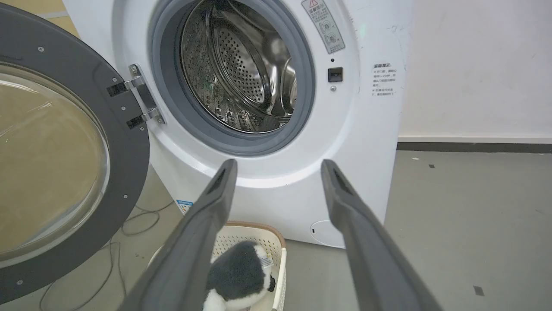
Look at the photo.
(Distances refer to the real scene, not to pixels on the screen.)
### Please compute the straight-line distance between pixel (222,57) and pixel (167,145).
approximately 14.6 inches

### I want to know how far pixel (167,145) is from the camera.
approximately 21.5 inches

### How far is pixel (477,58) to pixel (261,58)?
approximately 27.2 inches

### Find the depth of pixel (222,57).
approximately 28.5 inches

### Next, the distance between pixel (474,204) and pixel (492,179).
approximately 6.0 inches

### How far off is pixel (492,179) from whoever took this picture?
approximately 27.0 inches

